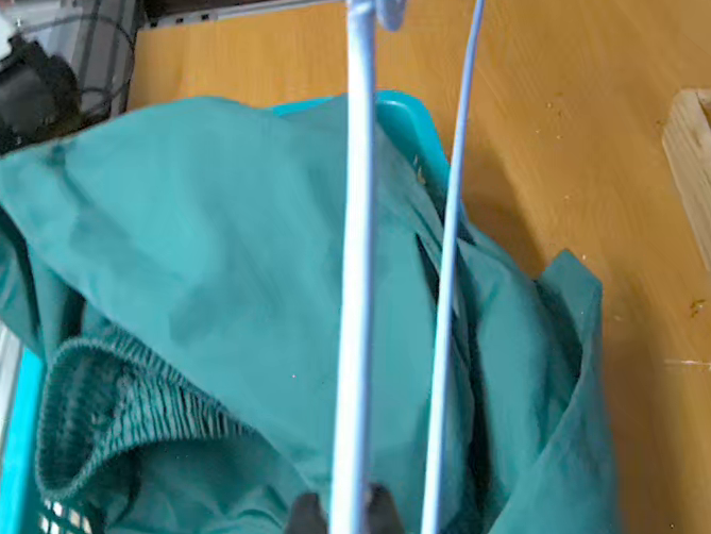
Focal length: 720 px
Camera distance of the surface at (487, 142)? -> Roughly 62.4cm.
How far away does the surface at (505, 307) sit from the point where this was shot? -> Roughly 37.8cm.
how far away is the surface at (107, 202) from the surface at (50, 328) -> Roughly 7.4cm.
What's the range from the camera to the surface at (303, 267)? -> Roughly 36.1cm.
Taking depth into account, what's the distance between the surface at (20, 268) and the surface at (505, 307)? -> Roughly 26.6cm.
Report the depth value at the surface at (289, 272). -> Roughly 36.0cm.
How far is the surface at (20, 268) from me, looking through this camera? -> Roughly 40.0cm.
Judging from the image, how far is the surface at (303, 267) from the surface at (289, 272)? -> Roughly 0.7cm.
